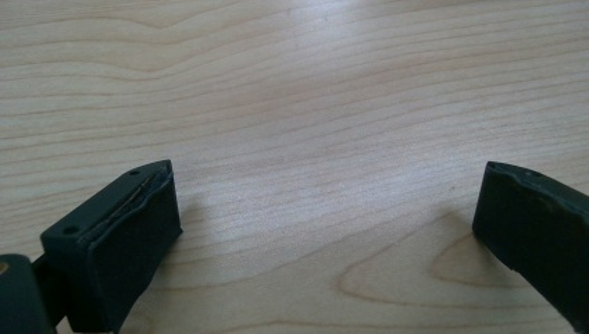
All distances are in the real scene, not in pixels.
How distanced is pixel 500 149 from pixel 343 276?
0.239ft

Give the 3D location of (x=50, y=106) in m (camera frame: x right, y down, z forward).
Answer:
(-0.096, -0.024, 0.117)

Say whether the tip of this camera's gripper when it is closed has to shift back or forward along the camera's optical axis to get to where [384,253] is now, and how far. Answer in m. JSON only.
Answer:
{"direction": "back", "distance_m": 0.019}

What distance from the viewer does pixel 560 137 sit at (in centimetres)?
10.9

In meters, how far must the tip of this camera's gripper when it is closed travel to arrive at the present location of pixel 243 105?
0.040

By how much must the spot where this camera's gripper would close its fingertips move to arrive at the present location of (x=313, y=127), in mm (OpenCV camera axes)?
(-3, -17, 0)

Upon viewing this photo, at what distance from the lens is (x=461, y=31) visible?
0.431 feet

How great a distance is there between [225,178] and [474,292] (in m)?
0.085

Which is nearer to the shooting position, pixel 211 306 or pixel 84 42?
pixel 211 306

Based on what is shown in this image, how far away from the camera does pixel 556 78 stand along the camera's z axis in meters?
0.120

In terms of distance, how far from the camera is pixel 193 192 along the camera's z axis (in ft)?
0.335

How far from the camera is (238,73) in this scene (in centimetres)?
12.3

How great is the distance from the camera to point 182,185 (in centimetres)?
10.3

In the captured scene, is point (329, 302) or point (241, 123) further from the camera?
point (241, 123)

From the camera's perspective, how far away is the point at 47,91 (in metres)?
0.120

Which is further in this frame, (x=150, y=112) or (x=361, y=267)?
(x=150, y=112)

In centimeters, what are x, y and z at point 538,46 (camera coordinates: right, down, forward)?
(10.4, -5.1, 12.7)

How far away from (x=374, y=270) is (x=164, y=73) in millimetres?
109

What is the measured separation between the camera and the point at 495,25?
13.3 cm

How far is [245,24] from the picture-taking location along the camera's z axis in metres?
0.134

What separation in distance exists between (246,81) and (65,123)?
0.071 meters

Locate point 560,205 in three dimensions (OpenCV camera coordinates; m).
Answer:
(0.054, 0.008, 0.060)

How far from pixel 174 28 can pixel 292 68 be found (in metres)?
0.058

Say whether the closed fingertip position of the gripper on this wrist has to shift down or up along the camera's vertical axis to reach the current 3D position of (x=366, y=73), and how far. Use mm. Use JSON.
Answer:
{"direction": "up", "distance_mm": 40}

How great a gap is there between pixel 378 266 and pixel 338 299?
16 millimetres
